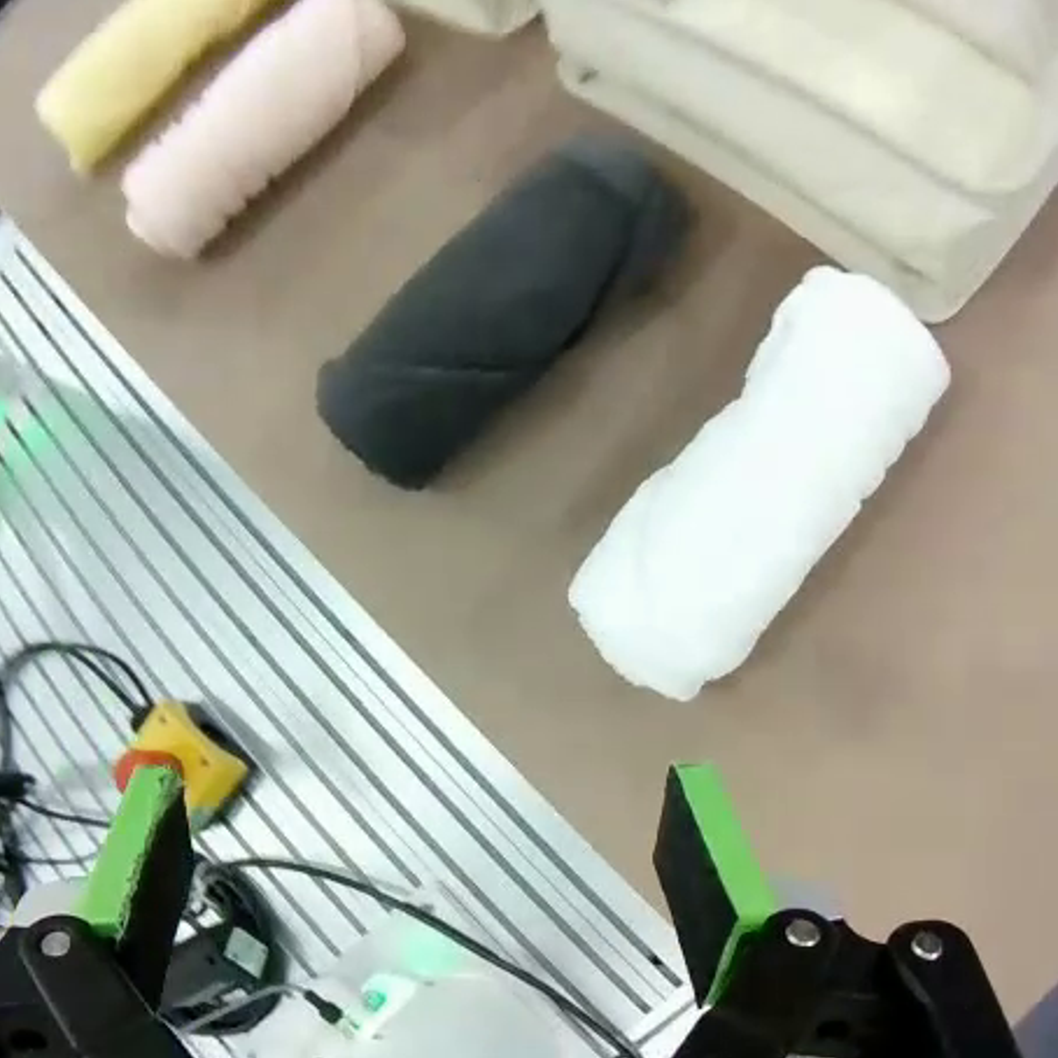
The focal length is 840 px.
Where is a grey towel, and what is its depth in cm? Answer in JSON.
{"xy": [586, 229], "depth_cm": 37.3}
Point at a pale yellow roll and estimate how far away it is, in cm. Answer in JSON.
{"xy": [150, 40], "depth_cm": 50.3}
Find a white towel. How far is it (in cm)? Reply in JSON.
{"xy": [718, 537], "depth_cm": 33.5}
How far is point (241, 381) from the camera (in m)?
0.503
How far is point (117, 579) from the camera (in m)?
0.702
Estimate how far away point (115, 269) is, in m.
0.552
